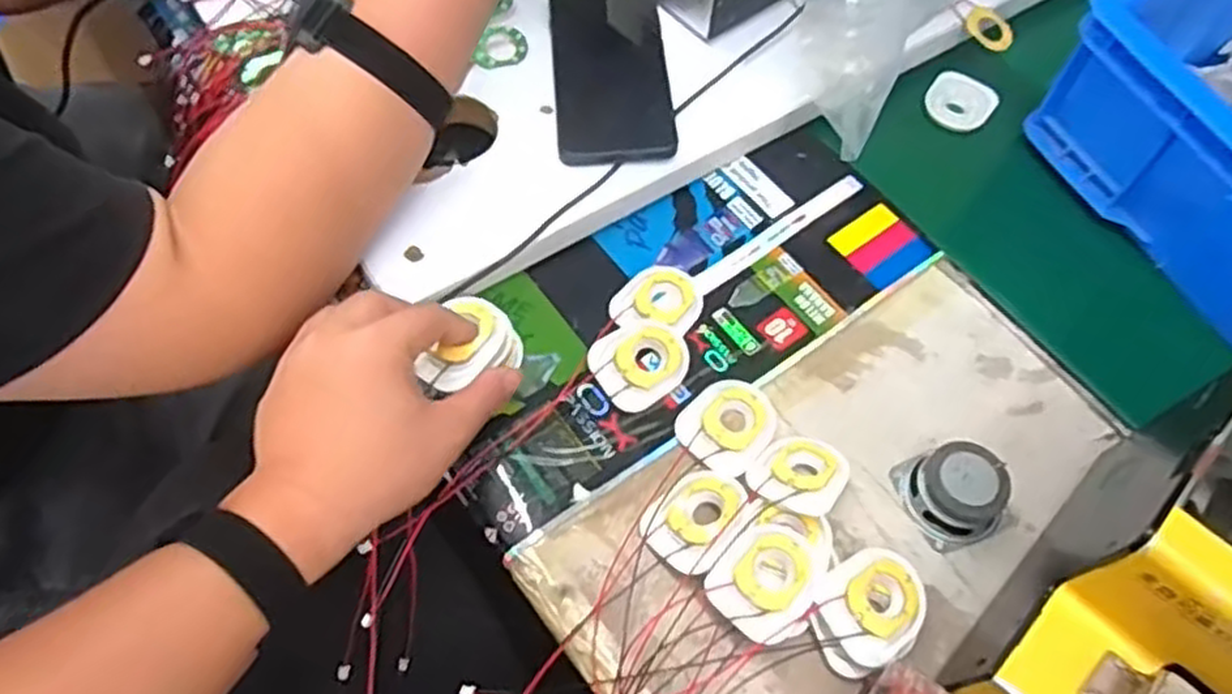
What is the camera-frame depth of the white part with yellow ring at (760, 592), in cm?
42.2
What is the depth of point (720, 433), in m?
0.477
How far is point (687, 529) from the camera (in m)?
0.440
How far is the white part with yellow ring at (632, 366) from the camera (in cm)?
49.2
